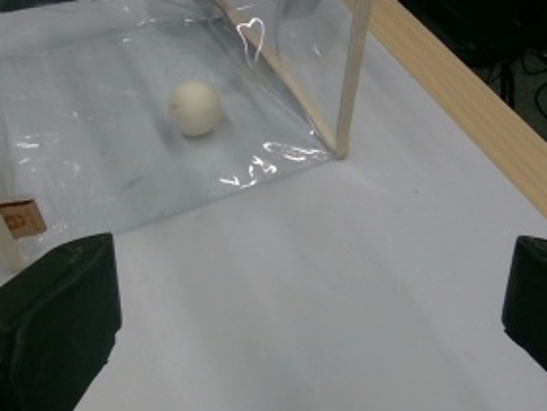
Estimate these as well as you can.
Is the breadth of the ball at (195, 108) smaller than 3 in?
yes
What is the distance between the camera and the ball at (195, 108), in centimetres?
33.2 cm
